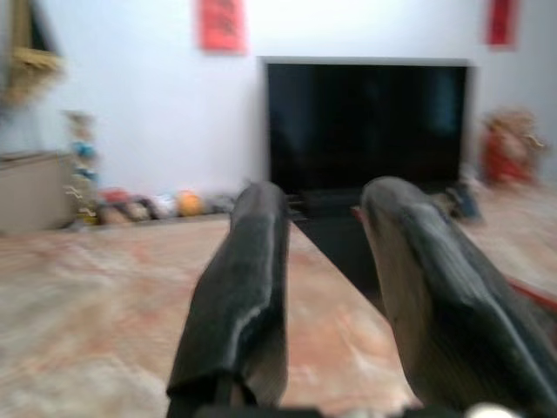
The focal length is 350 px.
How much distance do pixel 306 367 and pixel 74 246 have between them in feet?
2.29

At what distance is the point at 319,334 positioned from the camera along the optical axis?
0.45 m

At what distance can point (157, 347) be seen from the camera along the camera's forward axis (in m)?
0.44

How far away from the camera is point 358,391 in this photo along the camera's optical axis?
1.176ft

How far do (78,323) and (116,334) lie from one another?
7.5 cm

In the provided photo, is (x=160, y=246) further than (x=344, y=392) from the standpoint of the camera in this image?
Yes

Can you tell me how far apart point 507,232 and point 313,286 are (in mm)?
556

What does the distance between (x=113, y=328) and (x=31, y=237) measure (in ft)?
2.01

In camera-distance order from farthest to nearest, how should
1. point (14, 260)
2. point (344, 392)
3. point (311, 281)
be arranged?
point (14, 260) → point (311, 281) → point (344, 392)

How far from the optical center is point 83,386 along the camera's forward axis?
37.5 cm

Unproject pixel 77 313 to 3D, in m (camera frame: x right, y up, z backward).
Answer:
(-0.300, -0.158, -0.526)

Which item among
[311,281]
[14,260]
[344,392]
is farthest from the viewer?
[14,260]

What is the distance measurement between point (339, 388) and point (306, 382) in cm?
3.5

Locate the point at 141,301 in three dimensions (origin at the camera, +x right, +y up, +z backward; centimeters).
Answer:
(-21.5, -14.9, -55.7)

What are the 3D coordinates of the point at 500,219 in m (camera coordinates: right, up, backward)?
(0.596, -0.032, -0.923)

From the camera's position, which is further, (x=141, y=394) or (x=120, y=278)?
(x=120, y=278)

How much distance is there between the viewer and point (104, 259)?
2.462ft

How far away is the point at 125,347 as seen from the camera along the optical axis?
17.41 inches

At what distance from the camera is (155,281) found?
0.62 metres

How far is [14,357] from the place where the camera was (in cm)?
42.7

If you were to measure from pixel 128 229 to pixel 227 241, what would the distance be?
0.98 m

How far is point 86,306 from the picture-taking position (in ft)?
1.78

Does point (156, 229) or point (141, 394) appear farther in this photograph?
point (156, 229)
